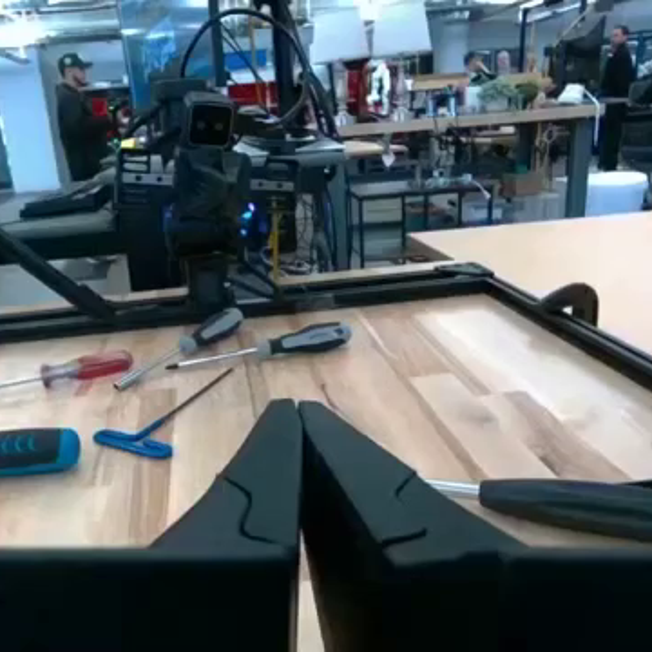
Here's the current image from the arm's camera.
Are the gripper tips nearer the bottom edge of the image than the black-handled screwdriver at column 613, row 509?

No.

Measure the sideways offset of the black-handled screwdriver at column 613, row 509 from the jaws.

From here, 19.2 cm to the right.

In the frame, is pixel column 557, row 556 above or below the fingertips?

In the frame, pixel column 557, row 556 is below the fingertips.

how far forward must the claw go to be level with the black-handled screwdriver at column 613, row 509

17.1 cm ahead.

